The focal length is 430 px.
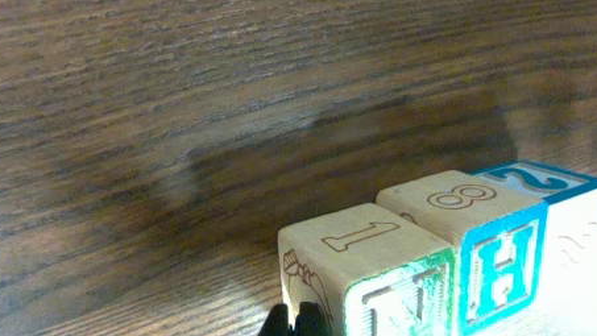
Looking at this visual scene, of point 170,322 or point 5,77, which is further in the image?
point 170,322

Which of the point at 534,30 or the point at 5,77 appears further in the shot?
the point at 534,30

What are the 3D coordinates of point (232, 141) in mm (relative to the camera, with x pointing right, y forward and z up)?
(-15, 96, 6)

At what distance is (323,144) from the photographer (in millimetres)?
107

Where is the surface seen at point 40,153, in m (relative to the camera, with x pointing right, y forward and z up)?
(-0.048, 0.079, 0.003)

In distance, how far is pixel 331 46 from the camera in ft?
0.333

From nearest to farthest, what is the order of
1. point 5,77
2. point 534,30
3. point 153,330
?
point 5,77 → point 153,330 → point 534,30

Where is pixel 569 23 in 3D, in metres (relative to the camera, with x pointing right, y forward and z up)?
(0.088, 0.138, 0.047)

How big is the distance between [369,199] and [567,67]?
0.283ft

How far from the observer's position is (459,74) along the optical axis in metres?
0.122

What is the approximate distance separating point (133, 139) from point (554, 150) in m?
0.140

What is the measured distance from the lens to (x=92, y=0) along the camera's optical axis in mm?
78

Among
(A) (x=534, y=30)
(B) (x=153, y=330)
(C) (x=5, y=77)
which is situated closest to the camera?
(C) (x=5, y=77)

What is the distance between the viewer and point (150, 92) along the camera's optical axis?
0.282ft

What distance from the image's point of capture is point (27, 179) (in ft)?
0.261

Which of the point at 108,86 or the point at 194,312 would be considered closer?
the point at 108,86

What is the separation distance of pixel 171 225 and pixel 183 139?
0.020 m

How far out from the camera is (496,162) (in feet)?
0.454

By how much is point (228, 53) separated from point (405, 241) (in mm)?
56

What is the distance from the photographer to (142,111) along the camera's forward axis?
0.086 m

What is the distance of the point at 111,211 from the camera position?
0.088 meters

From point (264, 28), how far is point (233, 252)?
0.171 ft

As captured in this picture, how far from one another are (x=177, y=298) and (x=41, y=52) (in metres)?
0.059
